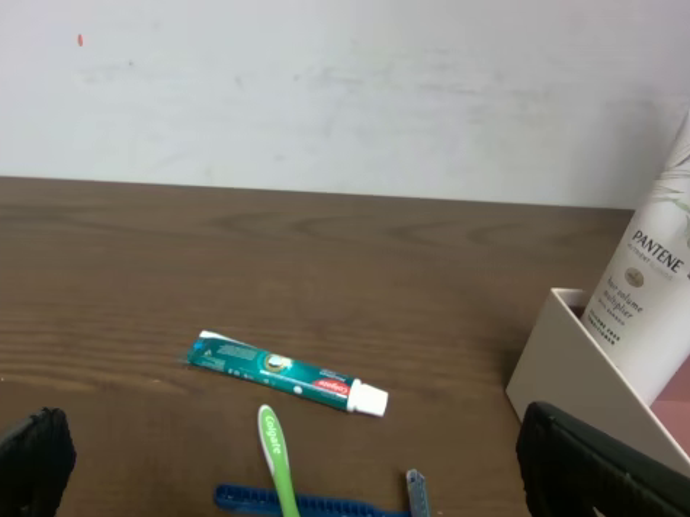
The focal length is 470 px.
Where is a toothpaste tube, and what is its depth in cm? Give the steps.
Pixel: (220, 355)
Edge pixels: (193, 346), (385, 404)
Apparent span = sqrt((385 - 193)^2 + (404 - 346)^2) = 201 px
Actual span: about 14.0 cm
Depth = focal length * actual span / apparent span = 470 * 14.0 / 201 = 32.7 cm
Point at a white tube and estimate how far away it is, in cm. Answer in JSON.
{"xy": [673, 281], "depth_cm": 22.3}
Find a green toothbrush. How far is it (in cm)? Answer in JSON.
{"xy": [269, 426], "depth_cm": 27.8}
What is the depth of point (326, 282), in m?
0.444
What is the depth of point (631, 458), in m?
0.072
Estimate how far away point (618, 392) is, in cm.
22.6
